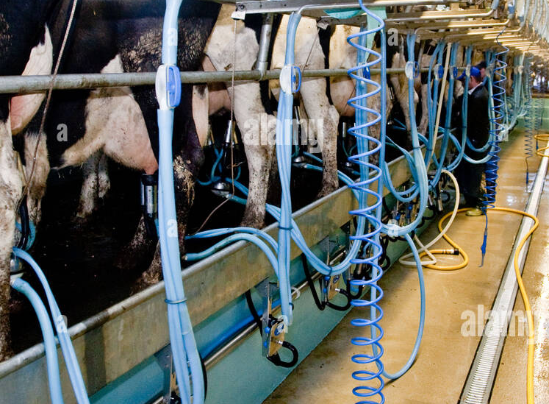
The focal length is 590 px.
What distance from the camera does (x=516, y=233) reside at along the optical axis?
5.53m

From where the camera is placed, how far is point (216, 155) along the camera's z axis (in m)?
4.32

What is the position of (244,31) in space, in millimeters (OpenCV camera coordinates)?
(-174, -987, 3338)

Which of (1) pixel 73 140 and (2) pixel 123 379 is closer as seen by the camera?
(2) pixel 123 379

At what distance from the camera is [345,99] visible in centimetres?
501

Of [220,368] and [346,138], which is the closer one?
[220,368]

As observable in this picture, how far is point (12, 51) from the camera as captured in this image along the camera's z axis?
1.90 meters

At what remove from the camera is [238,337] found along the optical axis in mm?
2458

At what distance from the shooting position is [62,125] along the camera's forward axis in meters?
2.74

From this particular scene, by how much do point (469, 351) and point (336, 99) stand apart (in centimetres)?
239

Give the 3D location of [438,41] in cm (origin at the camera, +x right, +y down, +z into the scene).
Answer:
(133, -130, 466)

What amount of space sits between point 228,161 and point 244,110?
29.6 inches

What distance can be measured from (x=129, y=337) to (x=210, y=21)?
1.76 meters

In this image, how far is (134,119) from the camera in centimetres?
306

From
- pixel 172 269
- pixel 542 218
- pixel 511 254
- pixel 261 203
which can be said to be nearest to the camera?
pixel 172 269

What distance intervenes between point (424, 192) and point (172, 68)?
2350mm

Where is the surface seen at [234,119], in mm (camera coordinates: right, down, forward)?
(-273, -570, 4017)

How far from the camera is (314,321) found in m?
3.27

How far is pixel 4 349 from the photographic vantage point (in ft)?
5.71

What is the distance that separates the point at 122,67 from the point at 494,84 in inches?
207

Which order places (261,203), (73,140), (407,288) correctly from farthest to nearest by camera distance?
(407,288) → (261,203) → (73,140)

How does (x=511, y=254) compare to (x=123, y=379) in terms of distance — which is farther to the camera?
(x=511, y=254)

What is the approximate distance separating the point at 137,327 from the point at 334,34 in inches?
132
